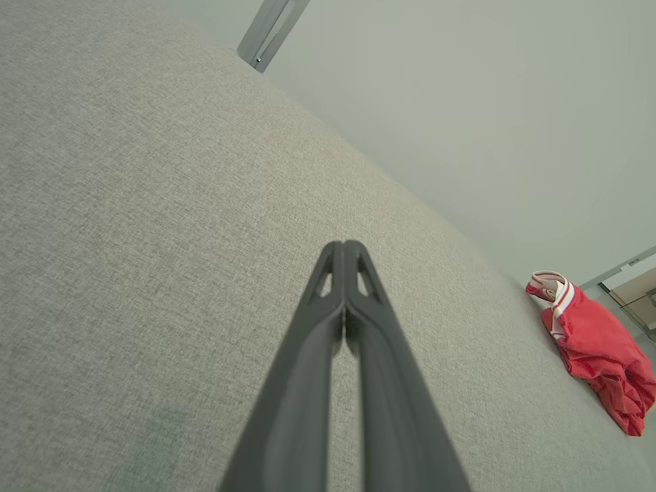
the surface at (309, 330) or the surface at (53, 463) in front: The surface at (309, 330)
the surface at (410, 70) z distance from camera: 63.6 centimeters
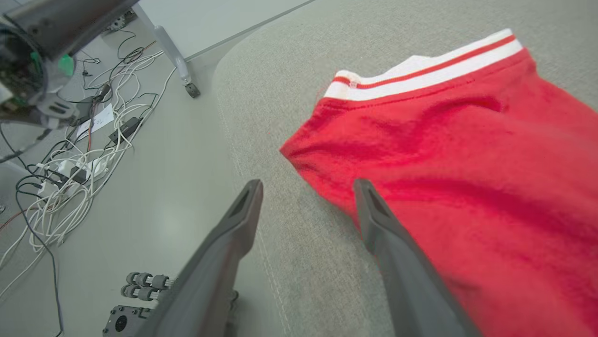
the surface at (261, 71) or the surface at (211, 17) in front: The surface at (261, 71)
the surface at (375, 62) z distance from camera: 24.9 centimeters
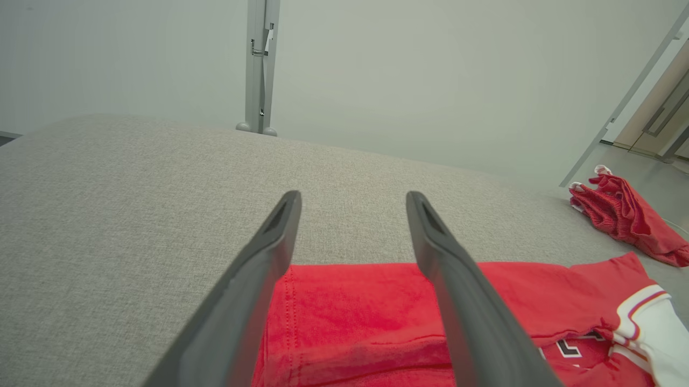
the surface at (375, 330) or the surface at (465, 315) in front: The surface at (465, 315)
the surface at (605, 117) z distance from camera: 70.0 centimeters
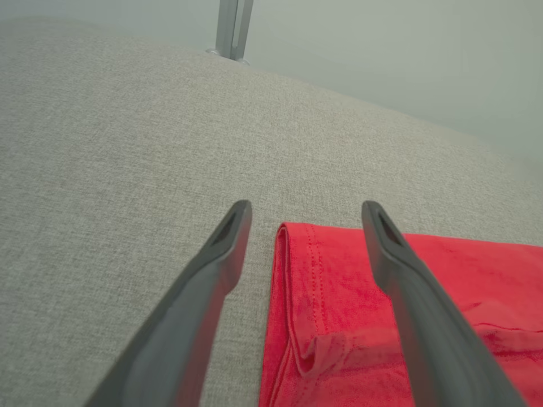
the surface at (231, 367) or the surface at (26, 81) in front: The surface at (231, 367)
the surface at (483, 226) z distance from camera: 22.9 centimeters
